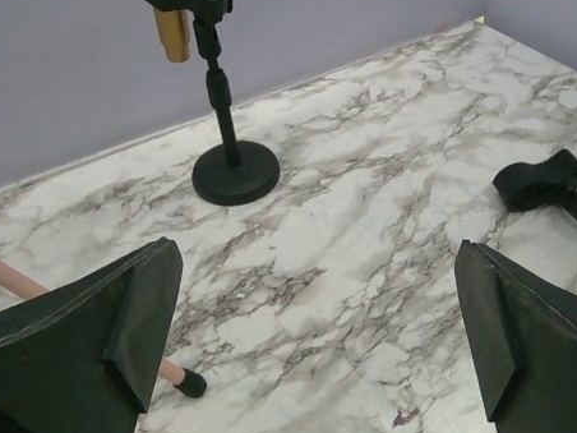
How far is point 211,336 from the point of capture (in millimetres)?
493

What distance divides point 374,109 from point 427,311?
34.8 cm

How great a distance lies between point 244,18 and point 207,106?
0.141 meters

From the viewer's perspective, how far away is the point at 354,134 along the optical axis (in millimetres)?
686

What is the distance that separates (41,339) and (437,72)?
79.5cm

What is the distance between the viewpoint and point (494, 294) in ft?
0.369

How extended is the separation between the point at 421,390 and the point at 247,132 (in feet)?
1.392

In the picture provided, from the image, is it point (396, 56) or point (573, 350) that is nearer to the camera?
point (573, 350)

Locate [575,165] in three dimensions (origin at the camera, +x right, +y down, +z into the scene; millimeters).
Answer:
(328, -58, 539)

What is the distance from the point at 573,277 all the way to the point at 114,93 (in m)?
0.597

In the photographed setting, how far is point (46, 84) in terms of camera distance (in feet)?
2.051

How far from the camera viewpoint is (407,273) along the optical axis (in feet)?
1.703

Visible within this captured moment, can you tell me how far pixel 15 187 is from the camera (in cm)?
67.0

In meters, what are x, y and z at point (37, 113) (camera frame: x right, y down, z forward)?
(-0.308, -0.128, 0.642)

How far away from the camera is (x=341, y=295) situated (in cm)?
51.0

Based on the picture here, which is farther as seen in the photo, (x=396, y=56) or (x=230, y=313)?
(x=396, y=56)

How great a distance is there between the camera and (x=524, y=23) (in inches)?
33.38

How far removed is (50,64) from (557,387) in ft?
2.158

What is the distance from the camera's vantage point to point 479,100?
721 mm

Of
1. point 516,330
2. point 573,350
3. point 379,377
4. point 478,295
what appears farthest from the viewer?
point 379,377

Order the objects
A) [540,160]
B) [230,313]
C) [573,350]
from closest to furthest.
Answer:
[573,350] < [230,313] < [540,160]

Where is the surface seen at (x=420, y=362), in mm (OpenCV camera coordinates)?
(121, 133, 453)

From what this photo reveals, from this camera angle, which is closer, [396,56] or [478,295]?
[478,295]
